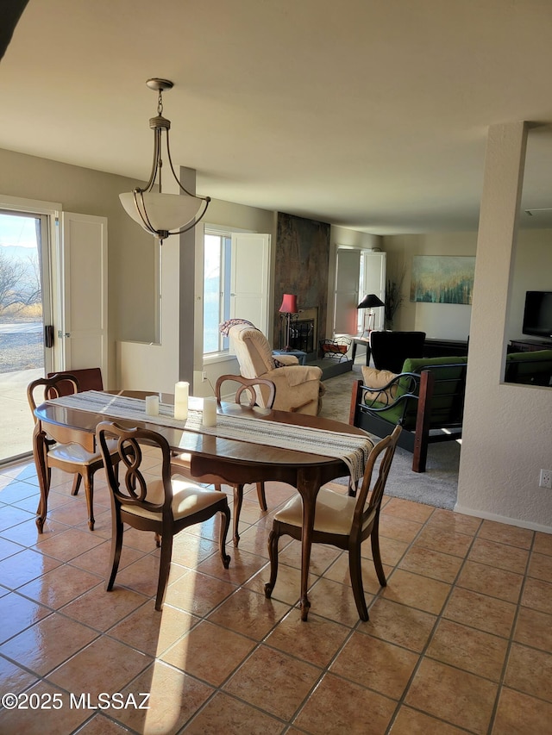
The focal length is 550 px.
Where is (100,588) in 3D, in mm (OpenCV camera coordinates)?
(-833, 1052, 2609)

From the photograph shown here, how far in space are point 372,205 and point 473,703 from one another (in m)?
5.69

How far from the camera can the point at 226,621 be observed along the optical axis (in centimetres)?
240

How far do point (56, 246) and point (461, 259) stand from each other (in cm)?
746

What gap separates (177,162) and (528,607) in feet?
12.8

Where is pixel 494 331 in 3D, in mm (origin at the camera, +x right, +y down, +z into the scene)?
(1327, -220, 3338)

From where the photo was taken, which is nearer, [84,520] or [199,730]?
[199,730]

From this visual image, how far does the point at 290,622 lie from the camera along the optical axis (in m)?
2.42

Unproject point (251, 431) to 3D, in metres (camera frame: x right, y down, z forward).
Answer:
(-0.13, 0.33, 2.81)

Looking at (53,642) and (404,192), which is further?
(404,192)

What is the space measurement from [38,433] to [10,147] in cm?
230

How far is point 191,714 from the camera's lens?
1.88m

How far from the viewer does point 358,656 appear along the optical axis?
221cm

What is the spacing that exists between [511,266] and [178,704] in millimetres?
2832

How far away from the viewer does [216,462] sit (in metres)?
2.47

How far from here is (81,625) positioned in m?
2.34

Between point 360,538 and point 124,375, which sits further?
point 124,375

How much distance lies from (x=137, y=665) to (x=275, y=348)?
587cm

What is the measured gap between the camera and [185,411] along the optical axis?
3020 mm

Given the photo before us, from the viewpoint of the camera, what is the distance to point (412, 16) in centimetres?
193

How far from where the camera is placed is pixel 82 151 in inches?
162

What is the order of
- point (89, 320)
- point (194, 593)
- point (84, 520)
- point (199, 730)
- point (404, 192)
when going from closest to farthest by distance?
point (199, 730)
point (194, 593)
point (84, 520)
point (89, 320)
point (404, 192)

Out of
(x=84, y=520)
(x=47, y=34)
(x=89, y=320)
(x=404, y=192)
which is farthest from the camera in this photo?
(x=404, y=192)
